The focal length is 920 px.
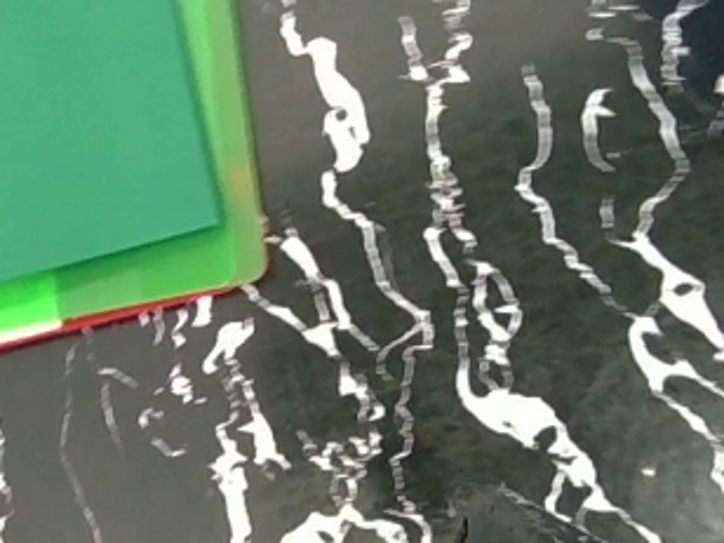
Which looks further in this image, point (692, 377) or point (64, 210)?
point (64, 210)

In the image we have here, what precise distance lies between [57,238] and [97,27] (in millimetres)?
87

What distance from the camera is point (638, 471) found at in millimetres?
293

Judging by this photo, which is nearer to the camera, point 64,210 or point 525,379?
point 525,379

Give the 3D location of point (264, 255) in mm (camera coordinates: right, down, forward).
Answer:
(-36, -6, 336)

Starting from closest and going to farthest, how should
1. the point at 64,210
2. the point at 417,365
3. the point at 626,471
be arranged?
the point at 626,471 < the point at 417,365 < the point at 64,210

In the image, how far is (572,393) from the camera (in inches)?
11.92

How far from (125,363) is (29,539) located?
80 mm

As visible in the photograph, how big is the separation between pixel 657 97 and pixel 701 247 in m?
0.052

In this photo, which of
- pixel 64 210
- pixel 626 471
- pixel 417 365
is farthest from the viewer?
pixel 64 210

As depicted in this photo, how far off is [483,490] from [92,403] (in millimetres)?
150

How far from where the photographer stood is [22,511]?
33.8 centimetres

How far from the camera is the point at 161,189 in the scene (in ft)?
1.114

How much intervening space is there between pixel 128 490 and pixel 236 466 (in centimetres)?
4.5

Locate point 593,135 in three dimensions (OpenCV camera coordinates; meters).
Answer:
(0.074, -0.043, 0.321)

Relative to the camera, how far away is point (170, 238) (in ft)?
1.105

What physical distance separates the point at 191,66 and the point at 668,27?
0.166 meters

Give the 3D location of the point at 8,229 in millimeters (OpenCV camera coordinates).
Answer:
(-134, -17, 338)

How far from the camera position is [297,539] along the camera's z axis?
1.022ft

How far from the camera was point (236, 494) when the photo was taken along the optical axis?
320 mm

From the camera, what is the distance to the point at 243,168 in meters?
0.345

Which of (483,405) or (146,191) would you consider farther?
(146,191)

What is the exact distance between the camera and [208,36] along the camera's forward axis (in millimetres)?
359
